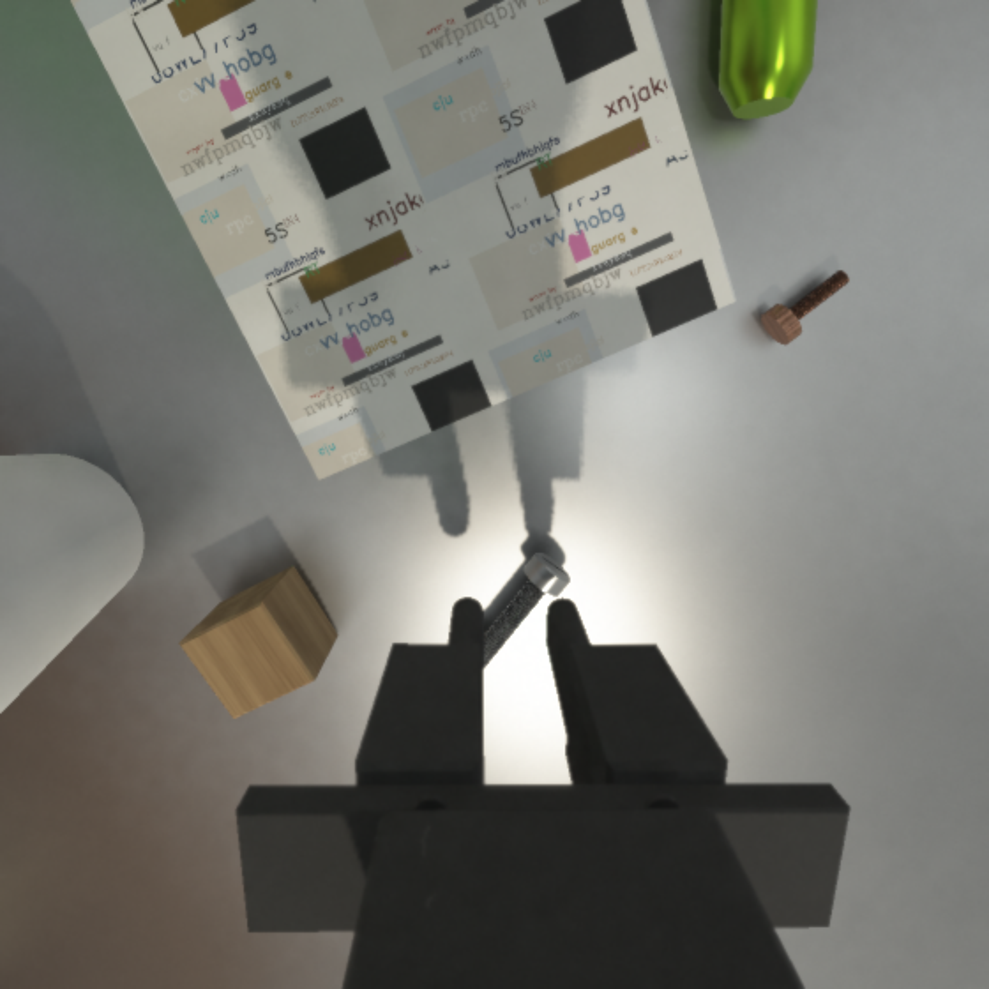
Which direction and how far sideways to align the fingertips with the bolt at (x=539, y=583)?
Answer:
Right: 0.9 cm
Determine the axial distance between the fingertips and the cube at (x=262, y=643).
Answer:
0.8 cm
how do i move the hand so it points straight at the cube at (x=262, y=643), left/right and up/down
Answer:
Left: 7.7 cm, then down: 0.9 cm
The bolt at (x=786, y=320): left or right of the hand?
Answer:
Right
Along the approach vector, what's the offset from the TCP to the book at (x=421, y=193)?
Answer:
2.4 cm
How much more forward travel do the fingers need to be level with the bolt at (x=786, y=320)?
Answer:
2.1 cm
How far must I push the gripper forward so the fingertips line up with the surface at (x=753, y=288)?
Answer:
3.3 cm
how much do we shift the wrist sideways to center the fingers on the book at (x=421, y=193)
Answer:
Left: 2.6 cm
